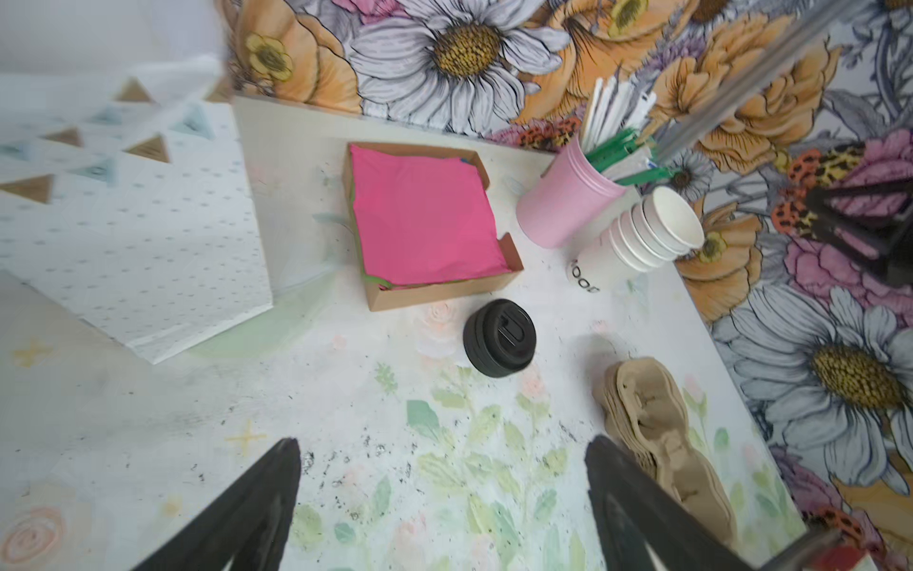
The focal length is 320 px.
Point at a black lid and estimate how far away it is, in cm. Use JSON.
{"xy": [499, 338], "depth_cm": 38.7}
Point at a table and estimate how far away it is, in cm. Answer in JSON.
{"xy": [148, 420], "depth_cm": 27.6}
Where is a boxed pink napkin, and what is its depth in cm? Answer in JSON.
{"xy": [425, 218], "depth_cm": 43.5}
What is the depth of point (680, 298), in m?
0.657
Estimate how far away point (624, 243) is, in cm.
44.5
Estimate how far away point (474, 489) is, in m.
0.352
